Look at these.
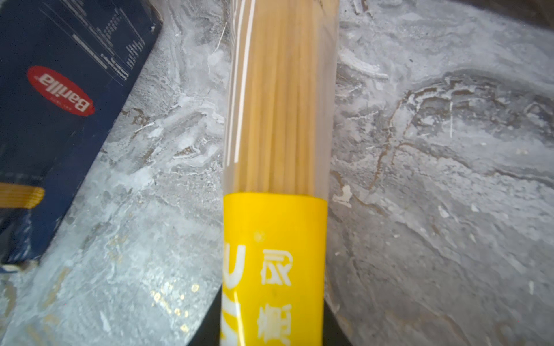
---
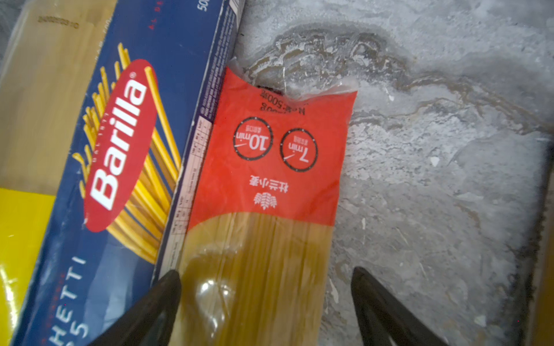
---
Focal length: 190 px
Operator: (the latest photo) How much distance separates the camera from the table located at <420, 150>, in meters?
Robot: The depth is 0.123 metres.
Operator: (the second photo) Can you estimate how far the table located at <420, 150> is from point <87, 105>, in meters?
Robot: I'd say 0.202 metres.
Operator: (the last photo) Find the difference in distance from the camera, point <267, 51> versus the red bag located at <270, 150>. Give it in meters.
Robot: 0.048 metres, approximately.
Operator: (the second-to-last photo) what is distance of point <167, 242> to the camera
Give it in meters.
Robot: Close to 0.123 metres.
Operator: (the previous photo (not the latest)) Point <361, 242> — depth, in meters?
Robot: Close to 0.118 metres.
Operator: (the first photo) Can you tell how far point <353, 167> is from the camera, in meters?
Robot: Point <353, 167> sits about 0.130 metres away.
